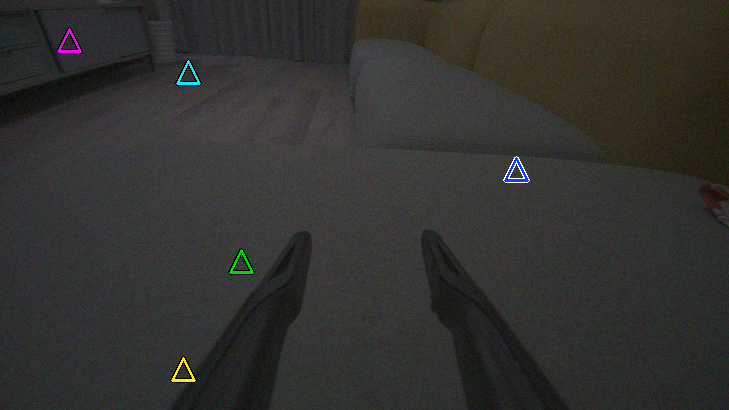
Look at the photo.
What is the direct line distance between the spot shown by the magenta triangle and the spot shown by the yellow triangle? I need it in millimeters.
2409mm.

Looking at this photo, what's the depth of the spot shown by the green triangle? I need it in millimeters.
209mm.

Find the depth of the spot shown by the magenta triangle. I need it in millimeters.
1508mm.

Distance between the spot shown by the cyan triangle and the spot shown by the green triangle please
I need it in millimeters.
2921mm.

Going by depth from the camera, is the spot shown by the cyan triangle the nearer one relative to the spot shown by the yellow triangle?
No.

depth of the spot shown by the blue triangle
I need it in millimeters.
374mm.

